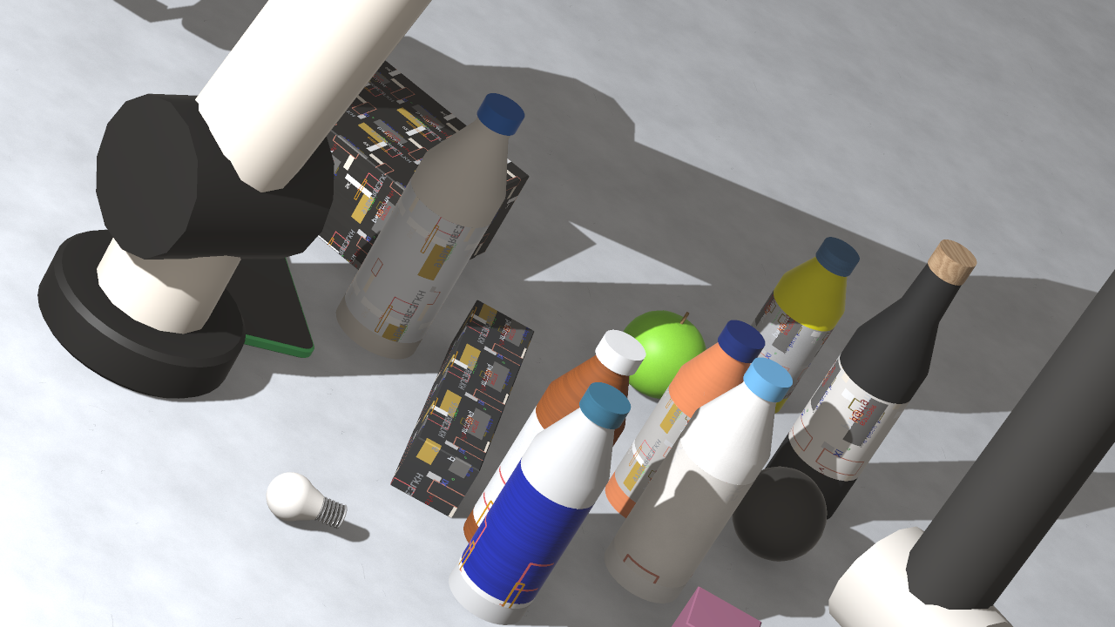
Input: Let me check the distance from the bottle seen at x=698, y=487 to point x=917, y=366.
A. 0.46 metres B. 0.25 metres
Output: B
Input: Point x=657, y=161 is it farther from camera than the bulb seen at x=302, y=501?
A. No B. Yes
Output: B
Input: Give the depth of point x=87, y=313 relative to the camera.
A. 1.26 metres B. 2.41 metres
Output: B
Input: Estimate depth: the bottle seen at x=698, y=487.
A. 1.04 metres B. 1.60 metres C. 2.47 metres D. 0.67 metres
Output: C
Input: the depth at point x=1060, y=75?
A. 1.73 metres B. 2.50 metres C. 3.60 metres
Output: C
Input: I'd like the distance from the camera to point x=381, y=112.
A. 5.98 metres B. 2.72 metres
Output: B
